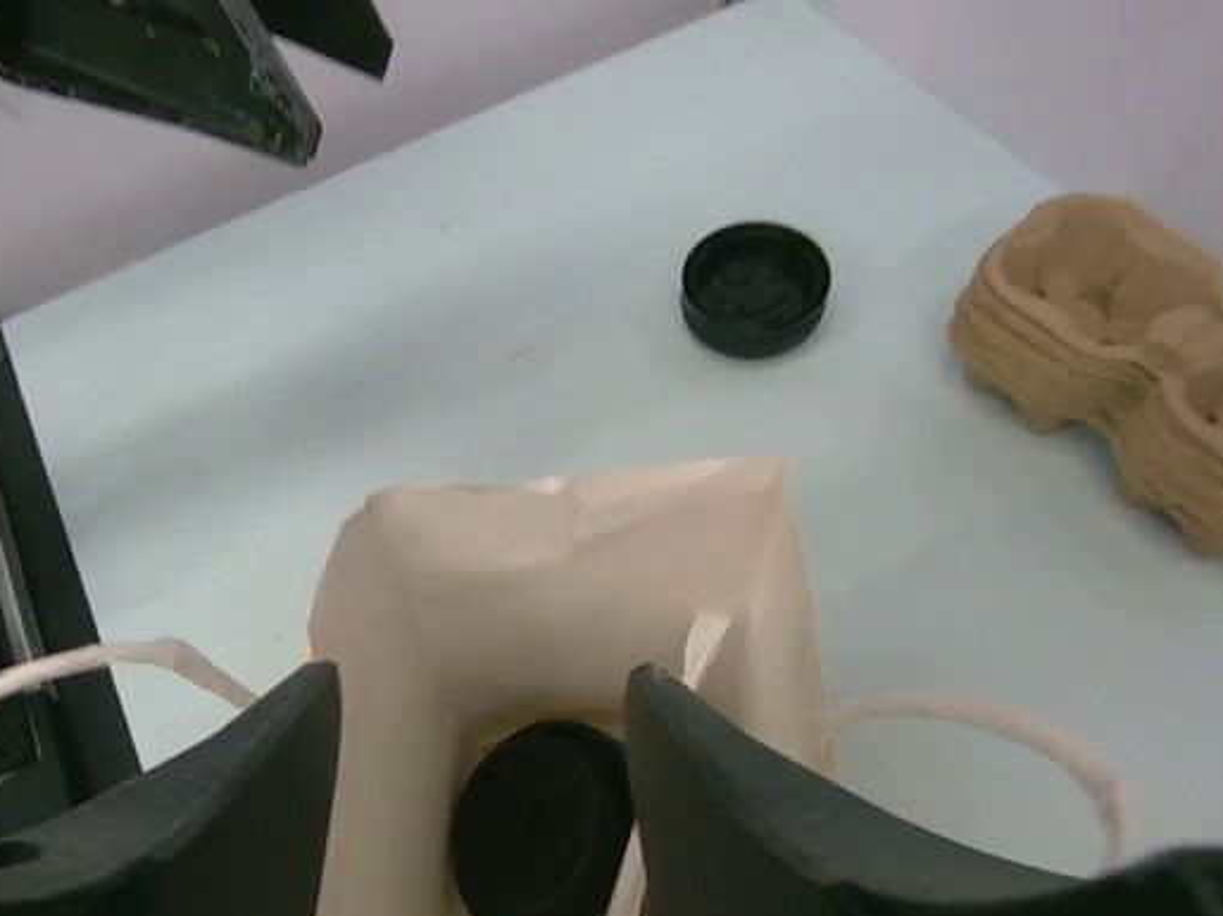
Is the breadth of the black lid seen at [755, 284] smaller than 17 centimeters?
Yep.
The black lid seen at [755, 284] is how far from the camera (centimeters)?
59.9 centimeters.
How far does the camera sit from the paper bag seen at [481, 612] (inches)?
11.8 inches.
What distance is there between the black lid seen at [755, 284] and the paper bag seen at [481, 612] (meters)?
0.400 meters.
